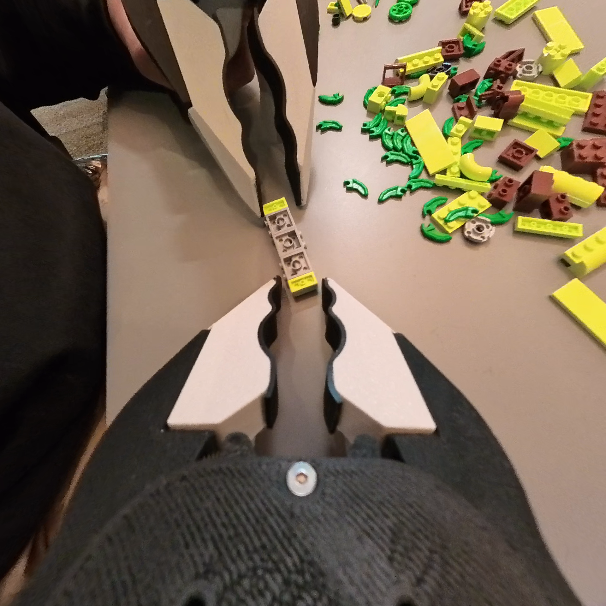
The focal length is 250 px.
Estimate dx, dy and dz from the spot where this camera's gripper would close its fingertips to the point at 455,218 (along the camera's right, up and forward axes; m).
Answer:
(0.092, 0.036, 0.001)

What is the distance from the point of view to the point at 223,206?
0.18 meters

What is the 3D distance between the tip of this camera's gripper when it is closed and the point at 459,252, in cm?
9.6

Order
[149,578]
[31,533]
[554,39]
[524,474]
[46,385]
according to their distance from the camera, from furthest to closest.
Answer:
[554,39], [31,533], [46,385], [524,474], [149,578]

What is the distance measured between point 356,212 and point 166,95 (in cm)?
21.0

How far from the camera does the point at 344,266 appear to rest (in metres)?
0.16

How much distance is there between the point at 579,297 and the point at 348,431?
0.15m

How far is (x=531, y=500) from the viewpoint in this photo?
11.6 centimetres

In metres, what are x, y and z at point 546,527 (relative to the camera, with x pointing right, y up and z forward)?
(0.108, -0.099, 0.113)

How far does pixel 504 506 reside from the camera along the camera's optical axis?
1.95 inches

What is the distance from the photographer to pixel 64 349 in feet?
0.48

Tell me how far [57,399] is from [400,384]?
18.8 cm

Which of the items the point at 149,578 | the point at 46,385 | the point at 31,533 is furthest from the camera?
the point at 31,533

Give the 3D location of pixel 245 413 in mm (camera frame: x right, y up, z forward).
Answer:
(-15, -29, 67)

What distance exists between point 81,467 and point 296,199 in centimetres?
23.8

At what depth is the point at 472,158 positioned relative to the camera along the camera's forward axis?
158 mm

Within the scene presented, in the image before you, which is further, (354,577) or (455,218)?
(455,218)

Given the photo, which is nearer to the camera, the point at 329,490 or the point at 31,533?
the point at 329,490

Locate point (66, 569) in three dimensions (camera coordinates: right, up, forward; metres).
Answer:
(-0.039, -0.044, 0.042)

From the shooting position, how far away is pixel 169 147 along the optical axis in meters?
0.21

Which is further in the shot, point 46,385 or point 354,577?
point 46,385

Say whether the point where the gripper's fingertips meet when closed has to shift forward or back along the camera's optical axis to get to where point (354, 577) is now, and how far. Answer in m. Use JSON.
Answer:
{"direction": "back", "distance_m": 0.114}

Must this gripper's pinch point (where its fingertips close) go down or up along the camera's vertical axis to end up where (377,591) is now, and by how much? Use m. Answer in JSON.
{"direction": "down", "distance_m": 0.057}

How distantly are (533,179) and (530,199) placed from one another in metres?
0.01

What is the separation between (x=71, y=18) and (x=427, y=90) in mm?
273

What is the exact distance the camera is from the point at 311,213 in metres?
0.17

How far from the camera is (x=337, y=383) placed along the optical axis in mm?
74
